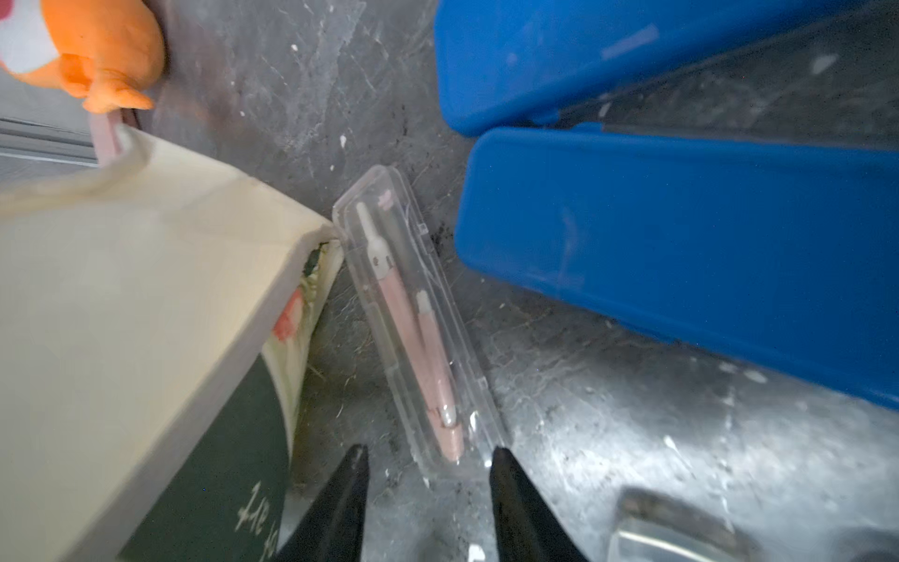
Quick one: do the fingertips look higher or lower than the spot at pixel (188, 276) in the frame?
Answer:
lower
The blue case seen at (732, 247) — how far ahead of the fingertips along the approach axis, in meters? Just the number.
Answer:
0.013
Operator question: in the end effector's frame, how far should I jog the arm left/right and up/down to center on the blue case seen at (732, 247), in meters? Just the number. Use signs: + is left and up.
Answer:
[-0.074, 0.060]
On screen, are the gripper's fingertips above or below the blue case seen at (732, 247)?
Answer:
below
